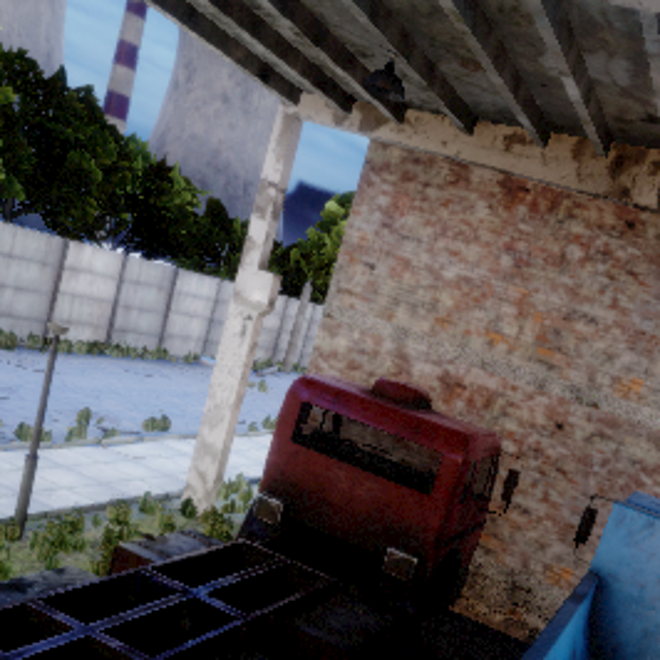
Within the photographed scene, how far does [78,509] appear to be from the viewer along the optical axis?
1314 cm

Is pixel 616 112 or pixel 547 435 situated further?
pixel 547 435

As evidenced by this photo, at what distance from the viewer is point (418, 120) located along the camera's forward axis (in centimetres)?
1435

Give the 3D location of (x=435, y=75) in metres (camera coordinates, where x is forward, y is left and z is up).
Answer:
(12.09, -1.57, 3.41)

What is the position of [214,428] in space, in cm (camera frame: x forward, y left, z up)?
(1572, 217, -199)

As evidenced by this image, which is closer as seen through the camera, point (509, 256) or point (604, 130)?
point (604, 130)

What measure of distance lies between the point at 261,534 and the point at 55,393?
527 inches

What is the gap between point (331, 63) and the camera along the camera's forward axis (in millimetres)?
12271

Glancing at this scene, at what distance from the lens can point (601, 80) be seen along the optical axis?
1065cm

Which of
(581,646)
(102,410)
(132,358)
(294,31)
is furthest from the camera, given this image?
(132,358)

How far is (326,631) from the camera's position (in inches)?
326

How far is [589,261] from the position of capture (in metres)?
13.5

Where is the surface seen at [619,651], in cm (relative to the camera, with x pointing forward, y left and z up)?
(762, -306, -338)

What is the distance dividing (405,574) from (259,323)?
6739mm

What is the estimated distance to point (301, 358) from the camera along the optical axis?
4585 centimetres

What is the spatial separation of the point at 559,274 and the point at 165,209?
93.4 feet

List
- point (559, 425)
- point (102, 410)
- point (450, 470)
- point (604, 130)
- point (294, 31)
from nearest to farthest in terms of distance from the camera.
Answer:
point (450, 470)
point (294, 31)
point (604, 130)
point (559, 425)
point (102, 410)

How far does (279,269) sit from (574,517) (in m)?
35.8

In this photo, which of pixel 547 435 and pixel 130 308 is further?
pixel 130 308

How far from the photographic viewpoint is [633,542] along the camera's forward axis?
787 centimetres

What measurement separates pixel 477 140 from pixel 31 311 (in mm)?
19785

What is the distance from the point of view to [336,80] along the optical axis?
14.2m

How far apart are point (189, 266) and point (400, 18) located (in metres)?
35.4
